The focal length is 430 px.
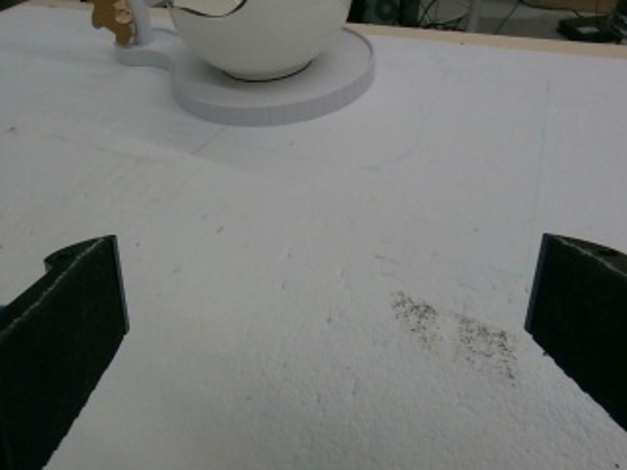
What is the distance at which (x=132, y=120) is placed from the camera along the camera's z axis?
315 mm

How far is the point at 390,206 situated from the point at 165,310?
0.128m

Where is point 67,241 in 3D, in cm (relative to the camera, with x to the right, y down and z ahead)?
(-13.5, 0.4, 22.4)

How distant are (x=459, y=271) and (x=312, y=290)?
0.224ft

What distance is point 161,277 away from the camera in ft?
0.672

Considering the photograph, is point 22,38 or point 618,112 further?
point 22,38

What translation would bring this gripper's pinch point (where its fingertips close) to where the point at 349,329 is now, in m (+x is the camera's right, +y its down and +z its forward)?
(0.015, 0.034, 0.069)

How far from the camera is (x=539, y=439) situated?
0.491ft

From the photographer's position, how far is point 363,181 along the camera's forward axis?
25.1 cm

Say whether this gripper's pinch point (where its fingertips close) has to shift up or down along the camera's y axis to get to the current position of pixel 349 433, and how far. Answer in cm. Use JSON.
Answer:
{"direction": "down", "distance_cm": 6.4}

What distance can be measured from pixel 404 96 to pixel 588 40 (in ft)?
6.476

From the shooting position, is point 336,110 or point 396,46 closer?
point 336,110

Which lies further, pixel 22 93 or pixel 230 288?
pixel 22 93

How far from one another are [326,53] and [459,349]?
263 mm

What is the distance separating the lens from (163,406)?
159 millimetres

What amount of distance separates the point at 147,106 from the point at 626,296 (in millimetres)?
332

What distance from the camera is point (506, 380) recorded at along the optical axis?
16.4 cm

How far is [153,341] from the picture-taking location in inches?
7.04

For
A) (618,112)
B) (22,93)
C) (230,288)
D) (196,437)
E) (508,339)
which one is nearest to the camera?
(196,437)

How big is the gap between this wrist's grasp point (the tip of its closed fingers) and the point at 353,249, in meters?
0.103

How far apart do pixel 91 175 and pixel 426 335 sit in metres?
0.225

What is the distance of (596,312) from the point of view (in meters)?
0.084

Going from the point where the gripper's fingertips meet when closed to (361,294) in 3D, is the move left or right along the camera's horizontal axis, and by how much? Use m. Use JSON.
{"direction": "right", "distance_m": 0.021}

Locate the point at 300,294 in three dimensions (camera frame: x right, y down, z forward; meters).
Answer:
(-0.006, 0.027, 0.195)

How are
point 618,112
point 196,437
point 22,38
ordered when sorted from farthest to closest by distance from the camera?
1. point 22,38
2. point 618,112
3. point 196,437

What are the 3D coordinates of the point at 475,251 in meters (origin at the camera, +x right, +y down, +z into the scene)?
(0.077, 0.008, 0.210)

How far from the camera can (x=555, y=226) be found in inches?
8.67
